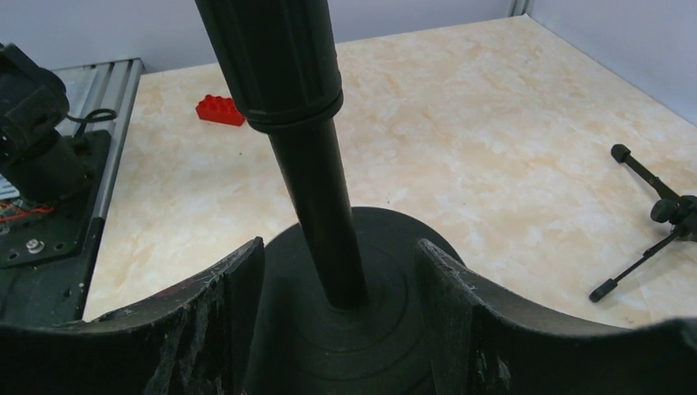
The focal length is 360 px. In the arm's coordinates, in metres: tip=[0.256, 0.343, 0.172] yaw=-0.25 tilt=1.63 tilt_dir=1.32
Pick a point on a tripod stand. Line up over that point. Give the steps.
Tripod stand: pixel (674, 210)
Where the gripper would land: (343, 375)
Error right in the image ≈ 0.296 m
Error up in the image ≈ 0.120 m
Image right, in the arm's axes = (cos(yaw), sin(yaw)) = (cos(-0.25), sin(-0.25)) = (0.969, -0.247)
Image up, in the arm's axes = (-sin(yaw), cos(yaw)) = (0.247, 0.969)
Move = error right × image right + error up × image up = 0.296 × (0.969, -0.247) + 0.120 × (0.247, 0.969) = (0.316, 0.043) m
Goal = tip + move = (0.256, 0.343) + (0.316, 0.043) = (0.572, 0.386) m
Distance to move = √(0.316² + 0.043²) = 0.319 m
Lined up already (within 0.02 m)? 0.319 ≥ 0.02, so no
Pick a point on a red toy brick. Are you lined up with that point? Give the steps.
Red toy brick: pixel (216, 110)
Where the gripper would land: (343, 375)
Error right in the image ≈ -0.169 m
Error up in the image ≈ 0.321 m
Image right, in the arm's axes = (cos(yaw), sin(yaw)) = (cos(-0.25), sin(-0.25)) = (0.969, -0.247)
Image up, in the arm's axes = (-sin(yaw), cos(yaw)) = (0.247, 0.969)
Move = error right × image right + error up × image up = -0.169 × (0.969, -0.247) + 0.321 × (0.247, 0.969) = (-0.084, 0.353) m
Goal = tip + move = (0.256, 0.343) + (-0.084, 0.353) = (0.172, 0.696) m
Distance to move = √((-0.084)² + 0.353²) = 0.363 m
Lined up (within 0.02 m)? 0.363 ≥ 0.02, so no
